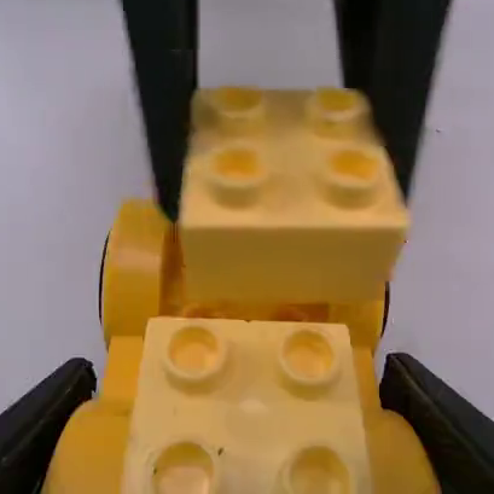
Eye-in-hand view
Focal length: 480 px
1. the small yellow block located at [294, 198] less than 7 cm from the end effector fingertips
Yes
